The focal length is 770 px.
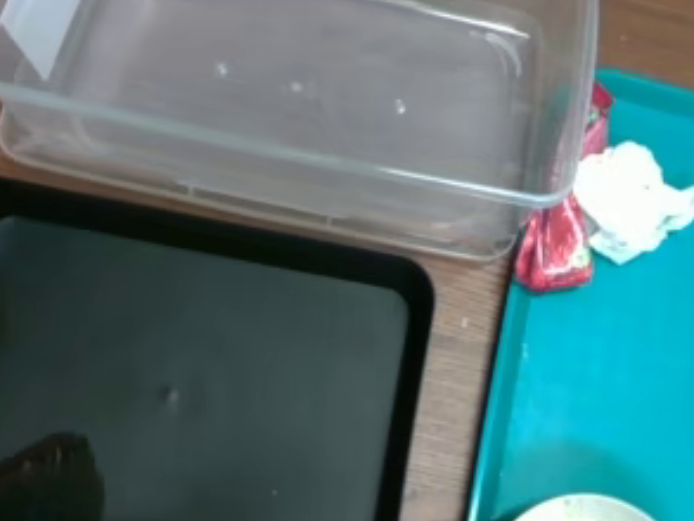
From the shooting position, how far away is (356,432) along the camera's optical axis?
44.8 centimetres

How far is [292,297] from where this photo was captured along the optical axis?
1.545 feet

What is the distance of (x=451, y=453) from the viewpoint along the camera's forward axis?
0.45 metres

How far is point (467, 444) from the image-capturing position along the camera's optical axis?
449mm

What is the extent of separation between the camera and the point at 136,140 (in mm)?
436

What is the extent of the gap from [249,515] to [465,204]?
0.20 meters

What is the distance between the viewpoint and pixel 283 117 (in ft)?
1.66

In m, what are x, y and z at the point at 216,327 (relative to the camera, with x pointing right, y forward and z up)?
(-0.073, 0.464, -0.038)

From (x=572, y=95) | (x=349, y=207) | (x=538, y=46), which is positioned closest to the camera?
(x=572, y=95)

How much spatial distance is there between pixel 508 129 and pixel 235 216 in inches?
7.34

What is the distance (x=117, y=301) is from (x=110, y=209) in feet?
0.18

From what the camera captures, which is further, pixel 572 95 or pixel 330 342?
pixel 330 342

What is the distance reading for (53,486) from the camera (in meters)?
0.09

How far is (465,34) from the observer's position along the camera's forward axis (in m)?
0.53

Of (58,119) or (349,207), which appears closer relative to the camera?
(58,119)

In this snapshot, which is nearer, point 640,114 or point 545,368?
point 545,368

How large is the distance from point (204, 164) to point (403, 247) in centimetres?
12.8

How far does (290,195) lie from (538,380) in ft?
0.61

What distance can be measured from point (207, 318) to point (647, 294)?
272 mm

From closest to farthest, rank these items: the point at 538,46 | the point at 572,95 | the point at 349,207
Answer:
1. the point at 572,95
2. the point at 349,207
3. the point at 538,46

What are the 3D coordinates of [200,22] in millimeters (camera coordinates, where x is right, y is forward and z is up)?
(-96, 522, 159)

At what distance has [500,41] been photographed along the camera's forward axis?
52.6cm

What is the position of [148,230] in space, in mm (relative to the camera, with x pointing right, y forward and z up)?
(-114, 476, 18)
